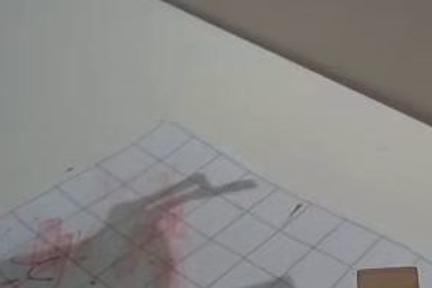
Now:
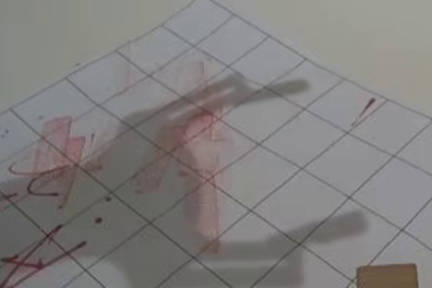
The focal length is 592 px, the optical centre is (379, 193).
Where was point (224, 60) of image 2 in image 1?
[184, 172]
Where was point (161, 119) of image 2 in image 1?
[135, 219]
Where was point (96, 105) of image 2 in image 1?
[83, 209]
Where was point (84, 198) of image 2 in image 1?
[75, 281]
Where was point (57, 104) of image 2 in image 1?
[51, 207]
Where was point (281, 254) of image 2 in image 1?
out of view
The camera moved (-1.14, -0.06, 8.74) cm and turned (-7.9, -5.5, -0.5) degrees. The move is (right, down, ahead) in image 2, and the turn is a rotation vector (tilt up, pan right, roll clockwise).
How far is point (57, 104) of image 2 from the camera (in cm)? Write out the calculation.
Match in image 1: (51, 207)
Lens distortion: small
Without the rotation = (51, 207) rotated by (7.9, 5.5, 0.5) degrees = (120, 124)
Parallax in x = 120 - 57 = 63 px
Pixels from centre = 120 - 379 = -259 px
Depth = (focal length * move right - pixels from centre * move ahead) / parallax = (592 * (-1.14) - (-259) * 8.74) / 63 = (-674.88 - (-2263.66)) / 63 = 1588.78 / 63 = 25.2 cm
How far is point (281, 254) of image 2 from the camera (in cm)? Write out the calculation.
Match in image 1: out of view, so can't triangulate
Estimated depth ~ 21.3 cm
